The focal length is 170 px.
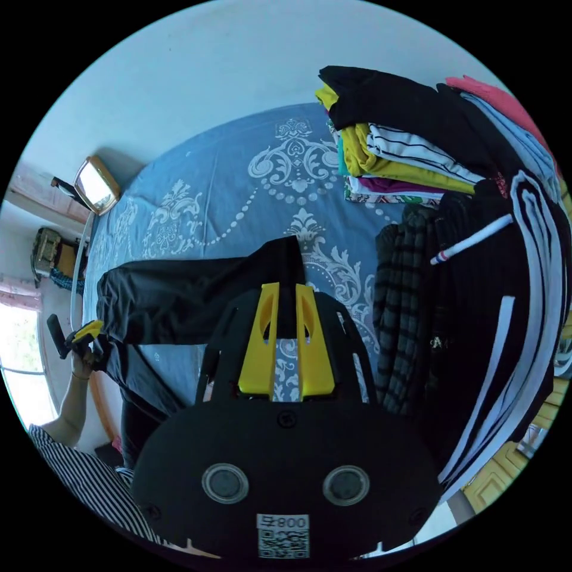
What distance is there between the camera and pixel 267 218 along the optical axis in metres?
0.305

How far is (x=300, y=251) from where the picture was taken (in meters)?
0.276

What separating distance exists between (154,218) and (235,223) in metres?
0.339

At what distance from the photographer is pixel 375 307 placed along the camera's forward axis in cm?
21.6

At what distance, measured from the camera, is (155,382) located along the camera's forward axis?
1.033 feet

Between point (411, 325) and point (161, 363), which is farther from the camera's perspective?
point (161, 363)

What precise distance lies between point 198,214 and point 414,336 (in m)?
0.484

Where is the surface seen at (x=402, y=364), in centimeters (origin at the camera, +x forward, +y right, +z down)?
(16.7, 14.5, 9.2)

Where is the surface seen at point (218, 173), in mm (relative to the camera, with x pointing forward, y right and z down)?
(359, -181, -312)

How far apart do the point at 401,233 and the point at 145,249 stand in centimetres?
63.5

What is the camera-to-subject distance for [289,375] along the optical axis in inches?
10.09

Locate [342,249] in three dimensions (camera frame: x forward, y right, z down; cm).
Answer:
(26.4, 9.3, -6.9)

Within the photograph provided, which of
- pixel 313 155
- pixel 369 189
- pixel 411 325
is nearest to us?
pixel 411 325

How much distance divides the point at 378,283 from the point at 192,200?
47.6cm

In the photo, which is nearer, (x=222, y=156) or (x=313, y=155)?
(x=313, y=155)

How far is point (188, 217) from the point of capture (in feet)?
1.193

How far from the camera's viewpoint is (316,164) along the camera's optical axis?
30.0 centimetres

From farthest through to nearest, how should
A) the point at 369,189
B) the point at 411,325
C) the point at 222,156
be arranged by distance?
the point at 222,156
the point at 369,189
the point at 411,325

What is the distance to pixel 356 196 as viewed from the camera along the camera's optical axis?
25.8 centimetres

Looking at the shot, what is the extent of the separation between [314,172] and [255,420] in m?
0.392

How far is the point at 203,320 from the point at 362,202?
1.252 ft

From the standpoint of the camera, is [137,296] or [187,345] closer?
[187,345]

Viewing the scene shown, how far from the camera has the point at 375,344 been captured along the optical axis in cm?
23.3
